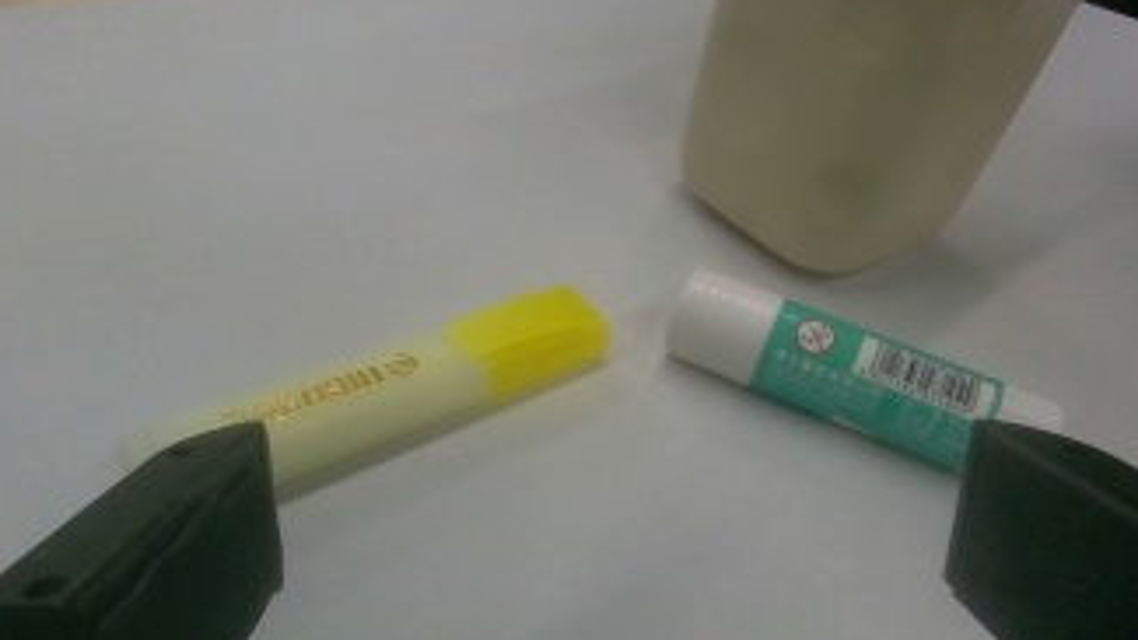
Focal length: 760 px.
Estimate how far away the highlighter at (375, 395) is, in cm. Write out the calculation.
Actual span ≈ 2.3 cm
Edge pixels: (363, 362), (395, 451)
Span in the image = √((395 − 363)² + (451 − 362)²) = 95 px
Distance from the camera = focal length × actual span / span in the image = 760 × 2.3 / 95 = 18.4 cm
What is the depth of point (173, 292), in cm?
21.6
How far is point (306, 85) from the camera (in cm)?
30.9
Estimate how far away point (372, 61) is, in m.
0.331
